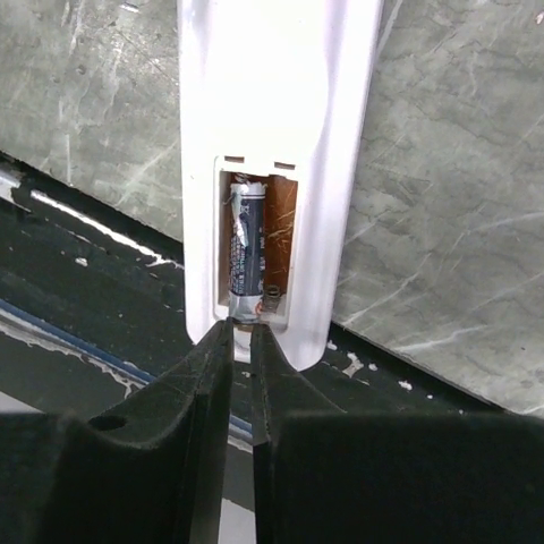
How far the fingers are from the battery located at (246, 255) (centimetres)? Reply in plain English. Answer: Distance from the claw tips to the battery located at (246, 255) is estimated at 2.4 cm.
